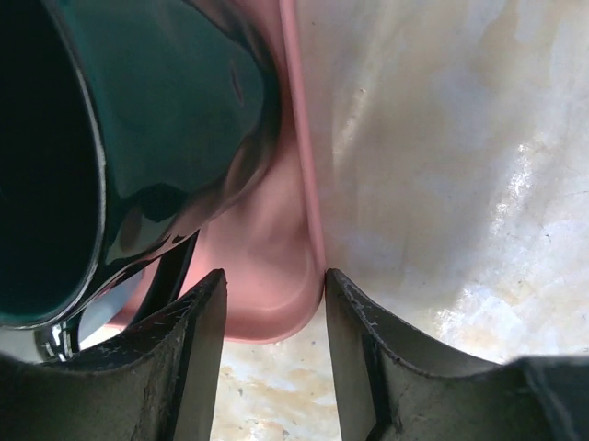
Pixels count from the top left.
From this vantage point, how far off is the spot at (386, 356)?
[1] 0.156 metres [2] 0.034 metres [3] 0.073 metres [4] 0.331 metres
[3] 0.073 metres
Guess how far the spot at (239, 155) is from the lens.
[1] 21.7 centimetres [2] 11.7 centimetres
[2] 11.7 centimetres
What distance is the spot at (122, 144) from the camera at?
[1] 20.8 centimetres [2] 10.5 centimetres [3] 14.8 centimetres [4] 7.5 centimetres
[4] 7.5 centimetres
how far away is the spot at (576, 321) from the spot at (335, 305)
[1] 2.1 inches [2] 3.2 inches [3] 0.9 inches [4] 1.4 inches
[2] 3.2 inches
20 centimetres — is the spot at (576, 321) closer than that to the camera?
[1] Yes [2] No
[1] Yes
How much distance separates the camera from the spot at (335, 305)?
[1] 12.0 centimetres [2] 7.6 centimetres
[1] 12.0 centimetres
